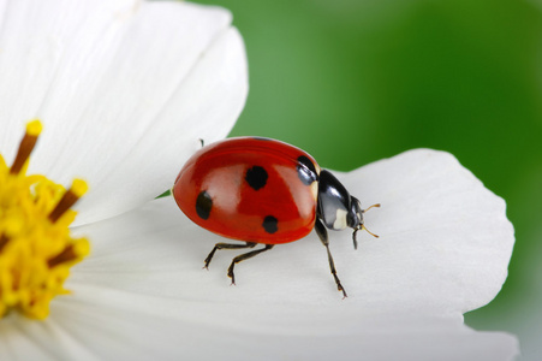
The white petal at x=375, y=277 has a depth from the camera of 5.2 cm.
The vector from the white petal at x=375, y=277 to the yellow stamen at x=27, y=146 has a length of 1.4 cm.
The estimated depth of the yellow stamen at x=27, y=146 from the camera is 5.3 cm.
